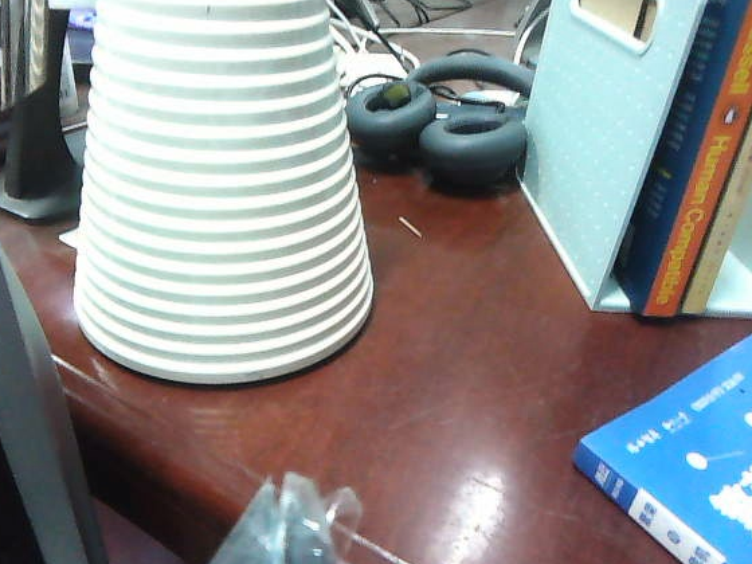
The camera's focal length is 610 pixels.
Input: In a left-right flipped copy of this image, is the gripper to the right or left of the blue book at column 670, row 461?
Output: Right
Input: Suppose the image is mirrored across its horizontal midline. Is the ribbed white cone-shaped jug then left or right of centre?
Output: Left
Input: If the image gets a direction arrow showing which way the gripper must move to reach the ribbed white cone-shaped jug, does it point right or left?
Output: Left
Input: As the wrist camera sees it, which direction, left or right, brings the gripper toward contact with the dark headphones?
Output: Right
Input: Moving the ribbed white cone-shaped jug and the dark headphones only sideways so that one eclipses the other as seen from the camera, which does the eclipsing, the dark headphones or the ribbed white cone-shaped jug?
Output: The ribbed white cone-shaped jug
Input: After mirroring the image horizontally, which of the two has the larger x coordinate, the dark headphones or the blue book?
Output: The dark headphones
